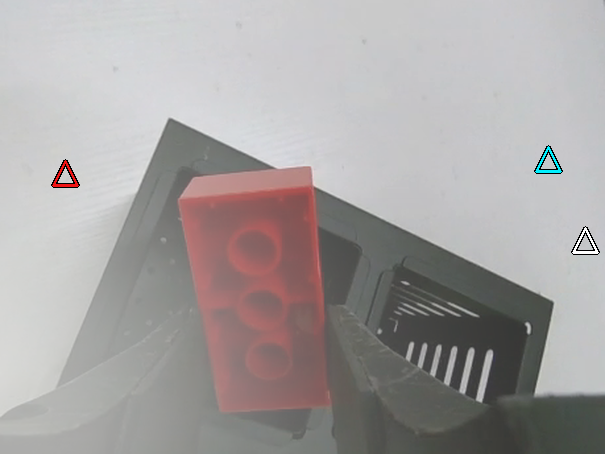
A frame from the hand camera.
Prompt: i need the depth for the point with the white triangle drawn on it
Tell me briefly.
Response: Depth: 17.1 inches.

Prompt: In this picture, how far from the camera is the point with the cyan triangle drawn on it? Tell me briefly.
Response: Somewhere near 17.0 inches.

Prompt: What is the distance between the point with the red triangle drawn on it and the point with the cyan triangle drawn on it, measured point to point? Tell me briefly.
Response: roughly 14.4 inches

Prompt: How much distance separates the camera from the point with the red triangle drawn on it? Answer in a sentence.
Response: That's 11.3 inches.

